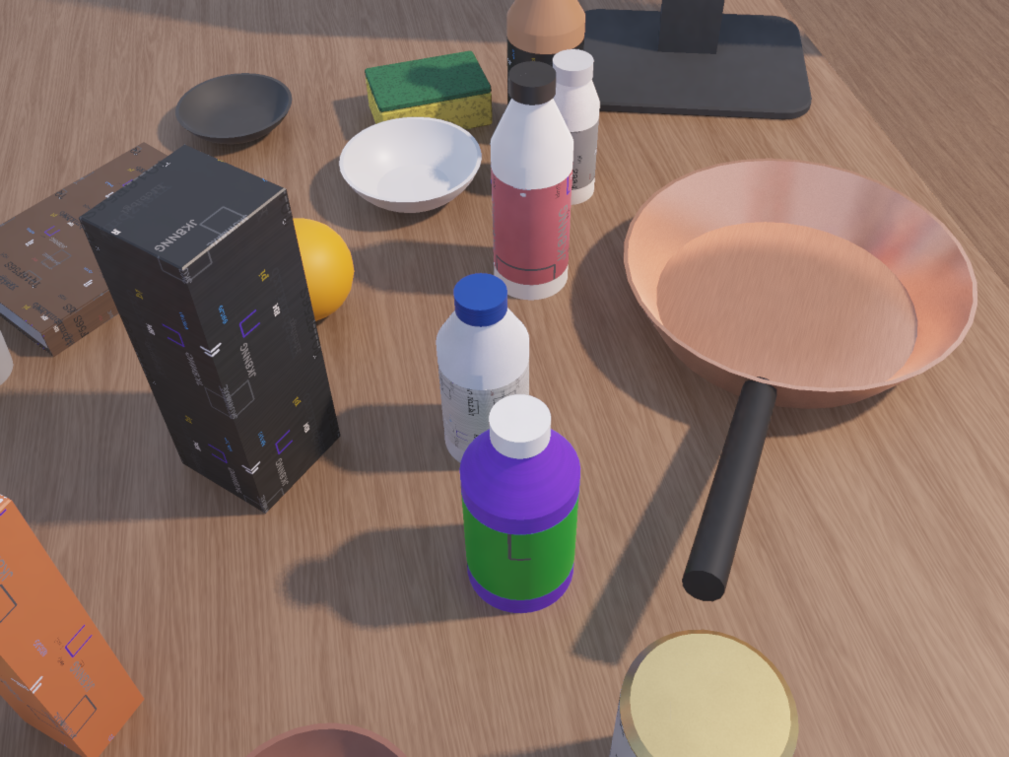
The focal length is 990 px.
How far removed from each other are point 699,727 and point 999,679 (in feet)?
0.743

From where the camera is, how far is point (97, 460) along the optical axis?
64.1cm

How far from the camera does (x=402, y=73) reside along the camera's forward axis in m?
0.872

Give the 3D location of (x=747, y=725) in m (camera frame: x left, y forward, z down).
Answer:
(-0.100, 0.407, 0.142)

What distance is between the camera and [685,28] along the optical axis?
0.923 metres

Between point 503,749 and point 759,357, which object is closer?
point 503,749

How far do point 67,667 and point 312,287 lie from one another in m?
0.299

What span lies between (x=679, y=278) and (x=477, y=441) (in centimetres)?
29.0

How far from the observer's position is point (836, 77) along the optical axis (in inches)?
36.56

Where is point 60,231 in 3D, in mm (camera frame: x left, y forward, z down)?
(338, 757, -112)

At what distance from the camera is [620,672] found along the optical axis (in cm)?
54.0

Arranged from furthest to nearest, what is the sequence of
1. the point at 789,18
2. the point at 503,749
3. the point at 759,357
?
1. the point at 789,18
2. the point at 759,357
3. the point at 503,749

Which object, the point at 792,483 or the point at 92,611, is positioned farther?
the point at 792,483

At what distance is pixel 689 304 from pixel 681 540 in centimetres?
20.1

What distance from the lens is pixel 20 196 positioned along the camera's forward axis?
82.5cm

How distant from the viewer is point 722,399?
66.8cm

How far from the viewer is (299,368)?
57.7 cm
